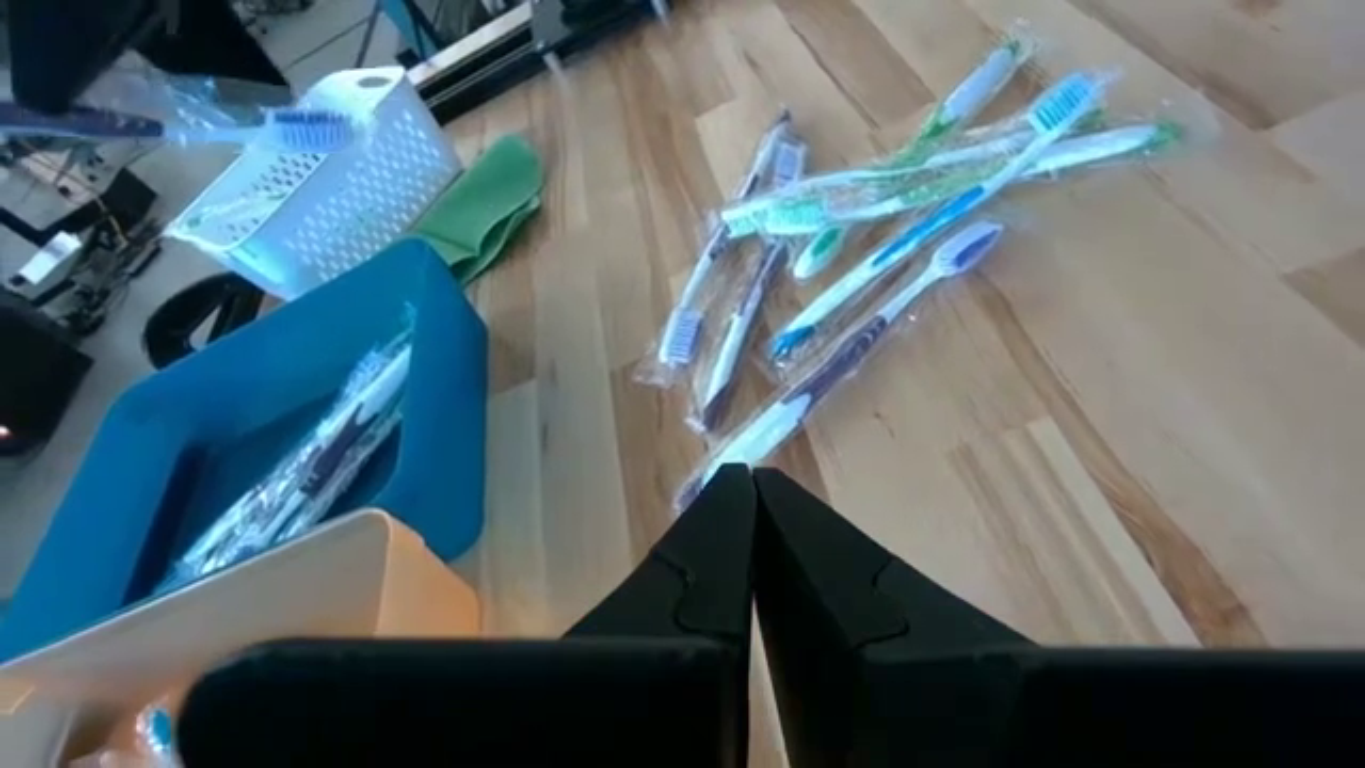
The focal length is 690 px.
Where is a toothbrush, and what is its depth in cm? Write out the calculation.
Position in the image: (960, 254)
Edge pixels: (684, 507), (994, 224)
Span in pixels = √((994 − 684)² + (507 − 224)²) = 420 px
Physical span ≈ 18.2 cm
Depth = focal length × physical span / span in pixels = 690 × 18.2 / 420 = 29.9 cm
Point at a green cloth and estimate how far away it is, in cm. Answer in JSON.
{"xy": [472, 222], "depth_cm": 49.8}
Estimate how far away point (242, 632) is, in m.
0.32
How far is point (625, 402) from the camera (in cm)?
35.1
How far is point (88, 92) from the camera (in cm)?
25.4
